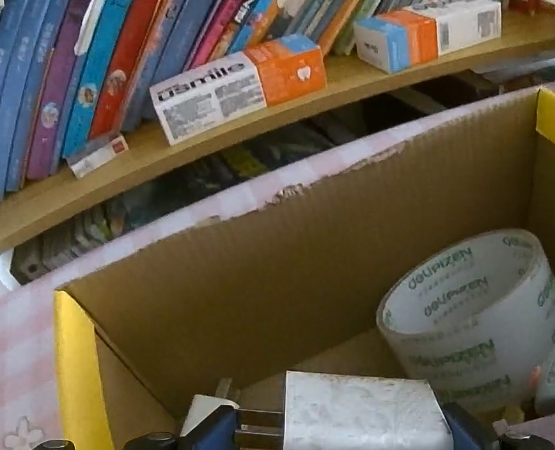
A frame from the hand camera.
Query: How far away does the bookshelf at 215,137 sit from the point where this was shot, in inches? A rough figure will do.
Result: 15
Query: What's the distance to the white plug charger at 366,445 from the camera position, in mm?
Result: 112
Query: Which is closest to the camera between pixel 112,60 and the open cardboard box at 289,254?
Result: open cardboard box at 289,254
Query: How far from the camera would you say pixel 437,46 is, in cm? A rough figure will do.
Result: 40
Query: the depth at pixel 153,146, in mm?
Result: 392
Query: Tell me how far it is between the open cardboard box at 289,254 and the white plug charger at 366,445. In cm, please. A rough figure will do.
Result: 10
